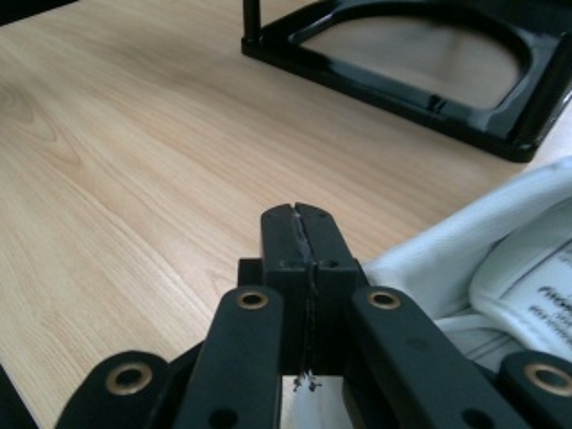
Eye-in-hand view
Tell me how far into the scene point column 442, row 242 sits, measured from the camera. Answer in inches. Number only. 5
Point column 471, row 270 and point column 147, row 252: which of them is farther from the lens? point column 147, row 252
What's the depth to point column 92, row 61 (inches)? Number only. 15
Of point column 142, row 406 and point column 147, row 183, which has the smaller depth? point column 142, row 406
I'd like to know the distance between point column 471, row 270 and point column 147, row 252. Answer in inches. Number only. 6
